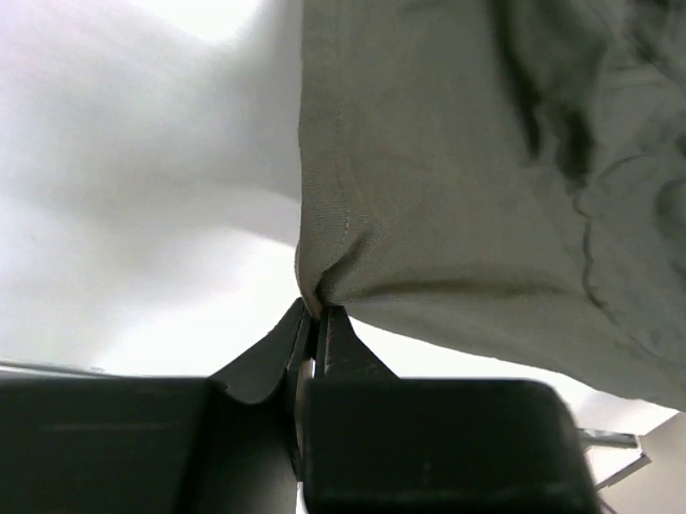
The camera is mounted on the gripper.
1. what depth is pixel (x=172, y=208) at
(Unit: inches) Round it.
It's 8 inches away.
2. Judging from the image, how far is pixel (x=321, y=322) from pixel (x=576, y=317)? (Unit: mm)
I get 275 millimeters.
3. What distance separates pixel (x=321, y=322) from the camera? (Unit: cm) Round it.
Estimated at 12 centimeters.
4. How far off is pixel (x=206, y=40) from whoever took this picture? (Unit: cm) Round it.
17 centimeters from the camera.
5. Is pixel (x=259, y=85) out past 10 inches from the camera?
no
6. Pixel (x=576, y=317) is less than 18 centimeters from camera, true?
no
